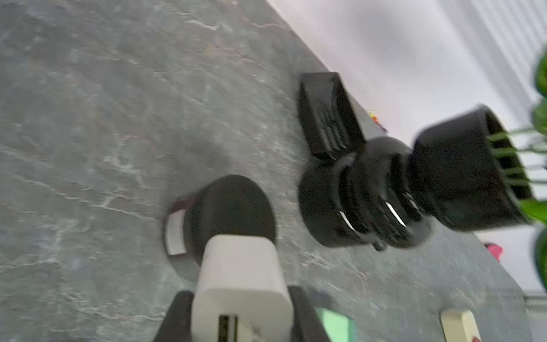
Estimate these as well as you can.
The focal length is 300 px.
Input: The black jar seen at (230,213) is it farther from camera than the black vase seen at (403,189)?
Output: No
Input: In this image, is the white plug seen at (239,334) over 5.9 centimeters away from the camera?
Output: Yes
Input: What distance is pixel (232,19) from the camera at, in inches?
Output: 14.1 inches
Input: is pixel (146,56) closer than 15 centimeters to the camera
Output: No
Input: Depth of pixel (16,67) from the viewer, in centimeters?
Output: 18.6 centimeters
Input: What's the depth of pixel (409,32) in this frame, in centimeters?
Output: 45.7 centimeters
